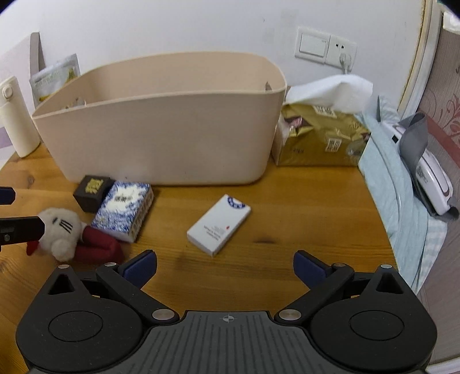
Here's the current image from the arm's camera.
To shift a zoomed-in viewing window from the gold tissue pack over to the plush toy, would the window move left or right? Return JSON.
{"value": "left"}
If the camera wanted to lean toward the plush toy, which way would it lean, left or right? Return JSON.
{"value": "left"}
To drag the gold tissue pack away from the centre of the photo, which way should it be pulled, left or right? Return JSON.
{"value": "right"}
